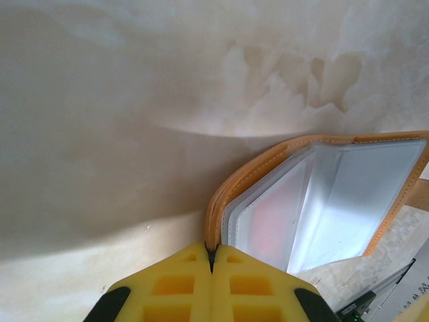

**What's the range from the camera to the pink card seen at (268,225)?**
The pink card seen at (268,225) lies at roughly 11.2cm from the camera.

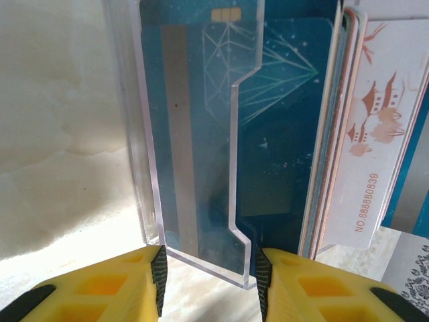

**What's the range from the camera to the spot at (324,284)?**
Measured from the camera, the spot at (324,284) is 7.0cm away.

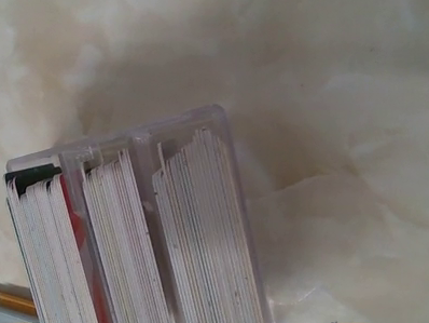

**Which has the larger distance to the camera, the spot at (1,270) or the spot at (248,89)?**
Comparing the spot at (1,270) with the spot at (248,89), the object at greater depth is the spot at (1,270).

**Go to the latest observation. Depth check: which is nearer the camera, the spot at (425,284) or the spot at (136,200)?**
Out of the spot at (425,284) and the spot at (136,200), closest to the camera is the spot at (136,200).

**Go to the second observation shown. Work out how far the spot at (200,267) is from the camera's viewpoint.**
From the lens, the spot at (200,267) is about 10.2cm away.

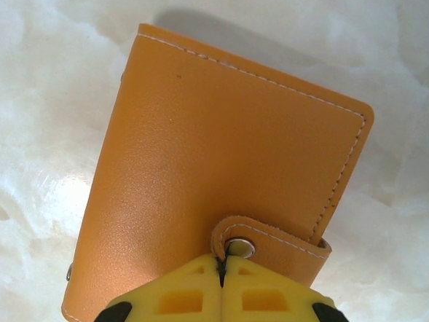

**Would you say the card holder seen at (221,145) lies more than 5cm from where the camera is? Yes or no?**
yes

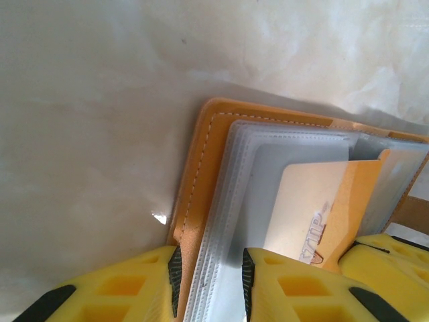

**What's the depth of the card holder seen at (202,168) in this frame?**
Relative to the camera, the card holder seen at (202,168) sits at a depth of 8.0cm.

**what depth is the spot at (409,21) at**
The depth of the spot at (409,21) is 10.7cm.

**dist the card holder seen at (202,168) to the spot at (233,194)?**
As the crow flies, the card holder seen at (202,168) to the spot at (233,194) is 1.2cm.

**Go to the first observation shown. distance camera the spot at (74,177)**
The spot at (74,177) sits 7.6cm from the camera.

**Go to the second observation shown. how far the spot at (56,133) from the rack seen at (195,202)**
The distance separating the spot at (56,133) and the rack seen at (195,202) is roughly 4.9cm.

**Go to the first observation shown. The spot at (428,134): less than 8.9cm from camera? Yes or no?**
no

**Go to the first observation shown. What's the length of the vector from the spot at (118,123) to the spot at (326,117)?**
distance from the spot at (118,123) to the spot at (326,117) is roughly 10.2cm

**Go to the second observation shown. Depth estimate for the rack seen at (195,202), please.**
The rack seen at (195,202) is at a depth of 8.8cm.

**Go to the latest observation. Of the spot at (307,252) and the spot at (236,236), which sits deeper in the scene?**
Of the two, the spot at (307,252) and the spot at (236,236), the farther is the spot at (307,252).

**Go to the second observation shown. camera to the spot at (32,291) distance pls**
The range from the camera to the spot at (32,291) is 6.1cm.

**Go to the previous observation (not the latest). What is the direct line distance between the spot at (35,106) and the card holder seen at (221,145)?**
The straight-line distance between the spot at (35,106) and the card holder seen at (221,145) is 6.7cm.

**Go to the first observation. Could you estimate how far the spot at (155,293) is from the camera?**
The distance between the lens and the spot at (155,293) is 6.7cm.

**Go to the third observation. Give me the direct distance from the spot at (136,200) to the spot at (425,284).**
In the real scene, the spot at (136,200) and the spot at (425,284) are separated by 11.5cm, point to point.

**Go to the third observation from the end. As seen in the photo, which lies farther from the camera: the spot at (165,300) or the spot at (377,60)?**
When the spot at (165,300) and the spot at (377,60) are compared by camera distance, the farther is the spot at (377,60).

